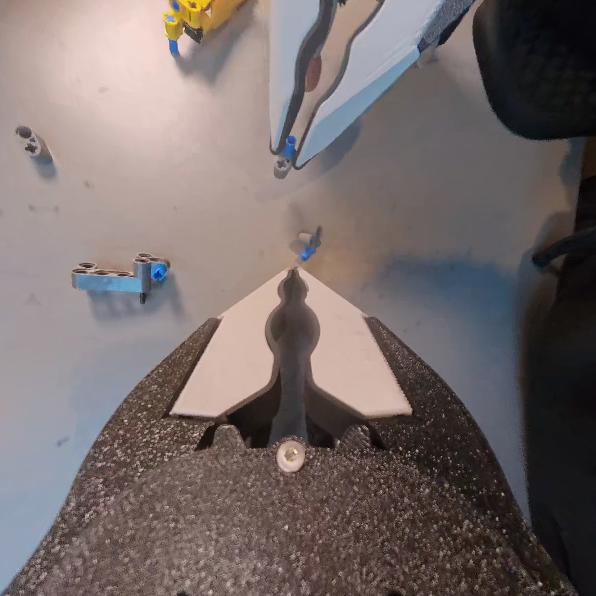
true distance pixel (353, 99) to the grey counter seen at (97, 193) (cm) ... 14
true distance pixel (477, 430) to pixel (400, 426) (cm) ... 2
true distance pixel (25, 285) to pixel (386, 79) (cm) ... 19
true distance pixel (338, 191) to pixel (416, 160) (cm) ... 7
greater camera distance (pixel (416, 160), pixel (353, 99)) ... pixel (416, 160)
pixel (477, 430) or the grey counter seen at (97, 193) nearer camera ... pixel (477, 430)
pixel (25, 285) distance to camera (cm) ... 12
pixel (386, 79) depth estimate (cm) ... 10
